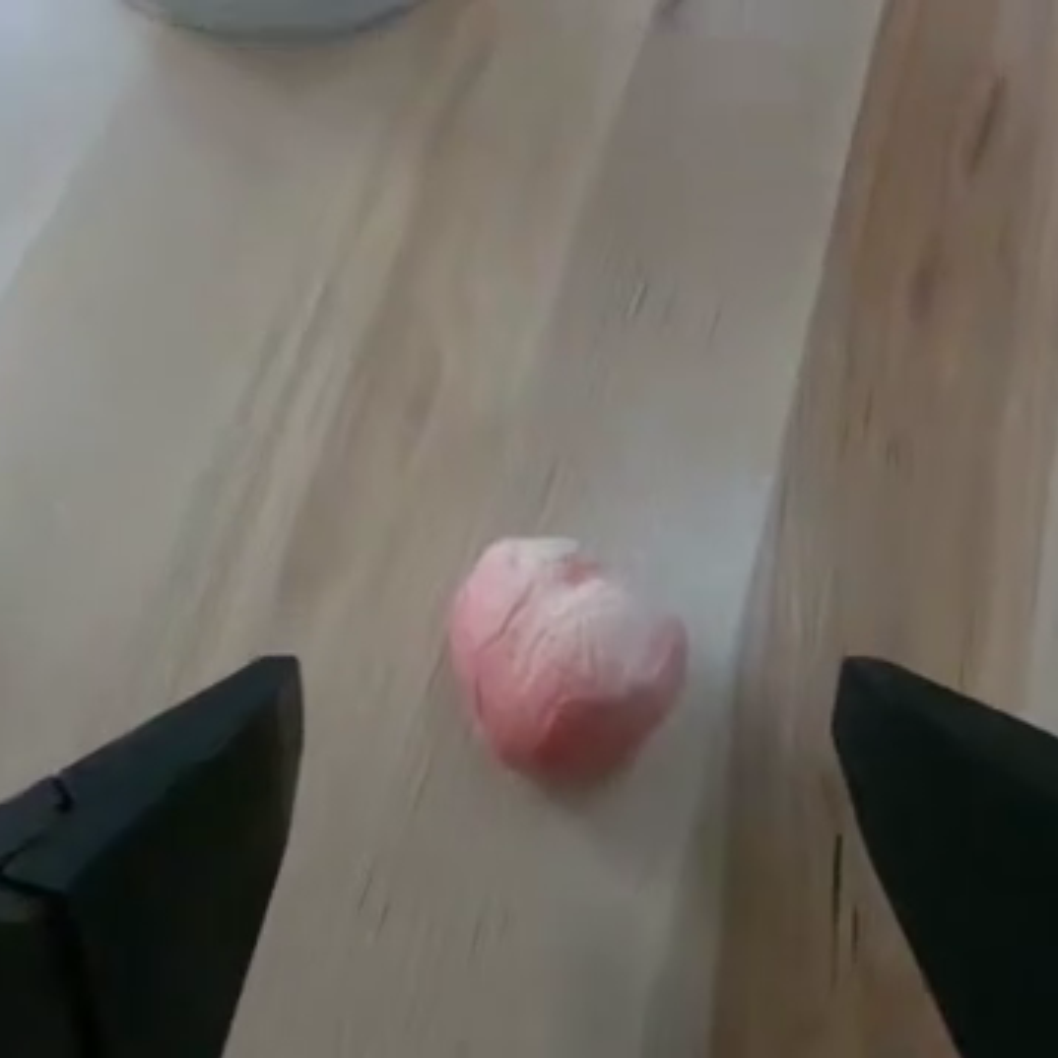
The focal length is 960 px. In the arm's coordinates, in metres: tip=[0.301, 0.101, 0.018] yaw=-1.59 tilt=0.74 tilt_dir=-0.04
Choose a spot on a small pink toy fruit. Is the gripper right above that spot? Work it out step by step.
Small pink toy fruit: at (562, 657)
Where the gripper would land: (586, 718)
Gap right in the image: about -0.003 m
Gap up in the image: about 0.007 m
Image right, in the arm's axes = (cos(yaw), sin(yaw)) = (cos(-1.59), sin(-1.59)) = (-0.019, -1.000)
Image up, in the arm's axes = (-sin(yaw), cos(yaw)) = (1.000, -0.019)
Move = gap right * image right + gap up * image up = -0.003 * (-0.019, -1.000) + 0.007 * (1.000, -0.019) = (0.007, 0.003) m
Target = tip + move = (0.301, 0.101) + (0.007, 0.003) = (0.308, 0.104) m
Distance to move = sqrt(0.007^2 + 0.003^2) = 0.008 m
Lined up (within 0.02 m)? 0.008 < 0.02, so yes
